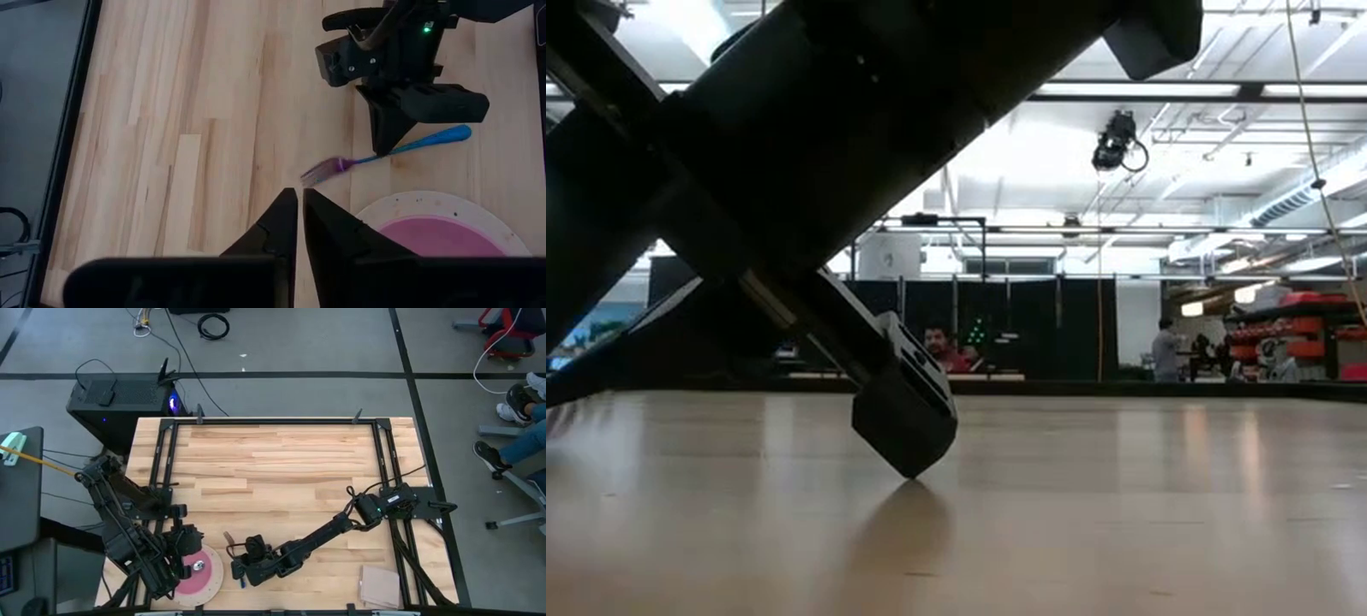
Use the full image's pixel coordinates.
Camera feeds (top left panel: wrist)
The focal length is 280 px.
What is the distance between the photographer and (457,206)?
0.310 meters

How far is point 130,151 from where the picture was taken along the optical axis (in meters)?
0.480

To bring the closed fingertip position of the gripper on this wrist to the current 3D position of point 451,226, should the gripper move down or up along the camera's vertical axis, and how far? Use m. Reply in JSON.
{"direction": "down", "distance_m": 0.058}

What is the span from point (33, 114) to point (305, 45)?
7.737ft

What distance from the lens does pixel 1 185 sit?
192.4cm

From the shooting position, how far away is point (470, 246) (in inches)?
11.60

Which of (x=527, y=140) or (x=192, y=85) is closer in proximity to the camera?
(x=527, y=140)

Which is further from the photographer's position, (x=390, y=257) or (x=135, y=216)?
(x=135, y=216)

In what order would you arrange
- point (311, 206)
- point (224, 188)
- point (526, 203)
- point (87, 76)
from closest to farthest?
point (311, 206) → point (526, 203) → point (224, 188) → point (87, 76)

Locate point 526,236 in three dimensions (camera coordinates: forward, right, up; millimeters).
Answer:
(288, 265, -84)

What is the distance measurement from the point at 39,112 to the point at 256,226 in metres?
2.527

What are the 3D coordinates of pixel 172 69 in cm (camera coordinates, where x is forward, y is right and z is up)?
(48.3, -18.1, 15.3)

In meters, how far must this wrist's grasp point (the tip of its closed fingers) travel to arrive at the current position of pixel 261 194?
0.283

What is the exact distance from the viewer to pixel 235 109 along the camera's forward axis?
427 millimetres

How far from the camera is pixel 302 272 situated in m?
0.353

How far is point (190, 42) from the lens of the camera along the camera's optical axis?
1.580 feet

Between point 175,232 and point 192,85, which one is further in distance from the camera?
point 192,85

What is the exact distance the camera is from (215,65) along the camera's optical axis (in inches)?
17.90

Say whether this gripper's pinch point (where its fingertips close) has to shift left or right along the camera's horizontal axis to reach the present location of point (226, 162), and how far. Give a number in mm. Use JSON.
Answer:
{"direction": "left", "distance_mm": 83}

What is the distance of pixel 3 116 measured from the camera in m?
2.058

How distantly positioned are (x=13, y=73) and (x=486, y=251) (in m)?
2.997

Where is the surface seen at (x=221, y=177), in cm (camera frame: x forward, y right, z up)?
(41.4, -8.0, -3.1)

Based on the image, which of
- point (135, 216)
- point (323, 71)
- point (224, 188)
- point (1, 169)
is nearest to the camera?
point (323, 71)

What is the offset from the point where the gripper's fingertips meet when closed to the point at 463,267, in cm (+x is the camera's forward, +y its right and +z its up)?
(-7.5, 1.4, 0.5)

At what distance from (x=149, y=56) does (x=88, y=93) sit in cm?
15.3

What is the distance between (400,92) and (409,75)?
0.074 feet

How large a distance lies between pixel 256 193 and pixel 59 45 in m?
2.405
